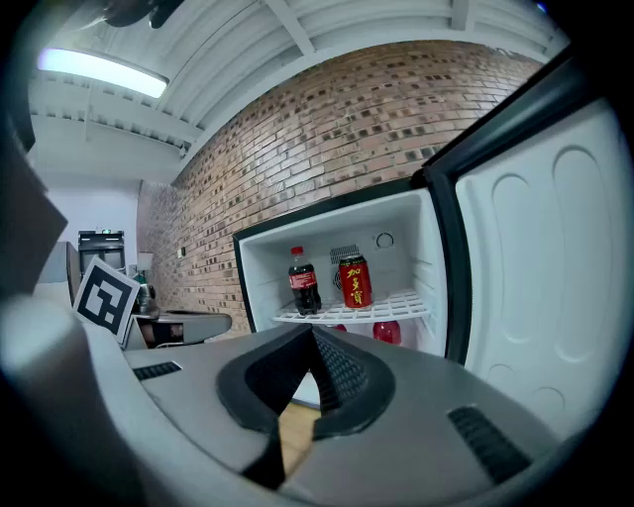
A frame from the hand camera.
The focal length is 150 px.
<question>Tell me if the surface at 368,124 is farther away than the surface at 349,234.
A) Yes B) No</question>
<answer>A</answer>
<question>Along the viewing direction, how far away is the surface at 240,341?
A) 5.5in B) 2.9in</question>
<answer>B</answer>
<question>Tell me the distance from the viewpoint to the surface at 425,292.
A) 6.6in B) 9.4in</question>
<answer>B</answer>
<question>Please compute the straight-line distance between the surface at 425,292 and the surface at 240,341.
A) 11.7in B) 16.6in</question>
<answer>A</answer>
<question>Depth to the surface at 389,260, please.
A) 32.9in B) 71.6in C) 15.2in D) 7.0in</question>
<answer>C</answer>
<question>Find the distance between the surface at 202,204 and the camera.
A) 23.2in B) 42.9in C) 12.5in</question>
<answer>B</answer>
<question>The surface at 368,124 to the surface at 428,317, how far?
A) 9.6in B) 31.8in C) 17.5in</question>
<answer>B</answer>
<question>More than 20in between the camera and the surface at 428,317?
A) Yes B) No</question>
<answer>B</answer>
